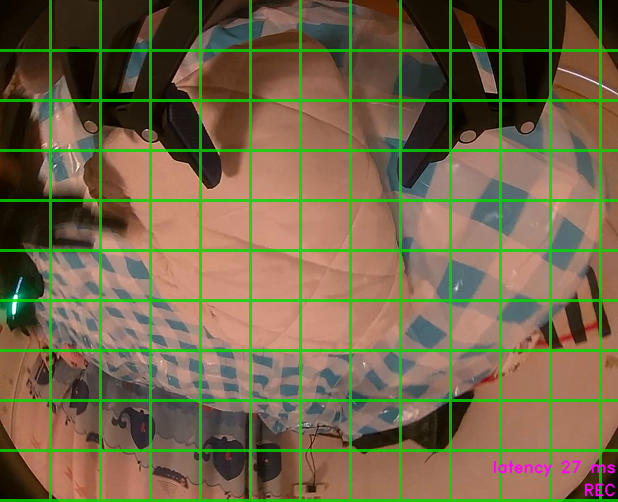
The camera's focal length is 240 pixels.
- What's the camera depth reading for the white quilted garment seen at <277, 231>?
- 14.7 cm
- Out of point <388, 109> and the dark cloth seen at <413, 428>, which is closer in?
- point <388, 109>
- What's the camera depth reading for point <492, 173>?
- 16.7 cm
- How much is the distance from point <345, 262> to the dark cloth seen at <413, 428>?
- 58.9 cm
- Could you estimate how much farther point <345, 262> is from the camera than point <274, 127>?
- 6.3 cm
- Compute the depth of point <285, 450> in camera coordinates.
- 84.1 cm
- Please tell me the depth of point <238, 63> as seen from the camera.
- 9.3 cm
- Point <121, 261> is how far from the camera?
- 34.2 cm
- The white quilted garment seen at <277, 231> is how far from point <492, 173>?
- 20.3 cm
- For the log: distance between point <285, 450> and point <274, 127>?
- 126.2 cm
